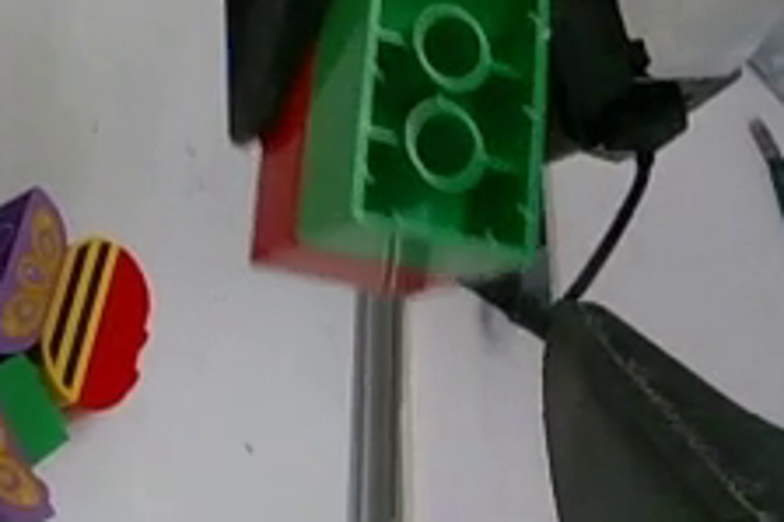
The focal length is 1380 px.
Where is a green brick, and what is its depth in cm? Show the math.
Position in the image: (425, 134)
Opposite edges: (317, 92), (544, 113)
Span in the image = √((544 - 317)² + (113 - 92)²) = 228 px
Real span ≈ 3.6 cm
Distance = focal length × real span / span in the image = 1380 × 3.6 / 228 = 21.8 cm
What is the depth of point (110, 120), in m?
0.54
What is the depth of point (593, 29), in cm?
66.1
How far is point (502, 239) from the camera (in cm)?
21.2
